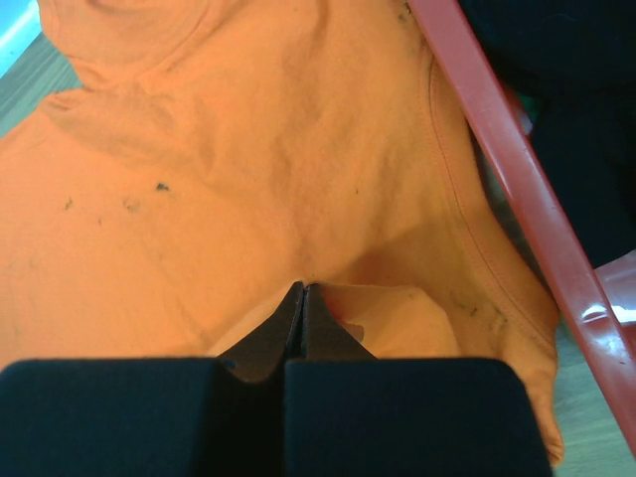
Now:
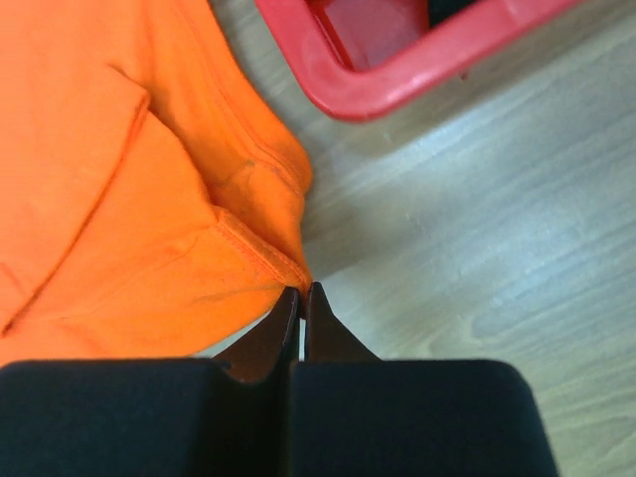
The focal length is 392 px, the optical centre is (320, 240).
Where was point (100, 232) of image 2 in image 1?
hidden
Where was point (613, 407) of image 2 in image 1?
out of view
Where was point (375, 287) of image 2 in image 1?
out of view
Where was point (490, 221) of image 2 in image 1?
out of view
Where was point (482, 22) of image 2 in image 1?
out of view
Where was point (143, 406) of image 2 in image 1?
on the gripper
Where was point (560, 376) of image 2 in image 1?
out of view
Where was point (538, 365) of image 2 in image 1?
out of view
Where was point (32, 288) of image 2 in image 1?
hidden
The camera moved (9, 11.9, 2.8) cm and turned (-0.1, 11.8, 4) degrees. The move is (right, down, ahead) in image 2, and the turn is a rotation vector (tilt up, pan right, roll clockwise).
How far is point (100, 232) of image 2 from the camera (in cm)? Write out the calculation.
Same point in image 1: hidden, so can't triangulate
Depth by eye ≈ 22.7 cm
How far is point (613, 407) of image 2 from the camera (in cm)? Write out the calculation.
Same point in image 1: out of view, so can't triangulate
Depth by eye ≈ 19.1 cm
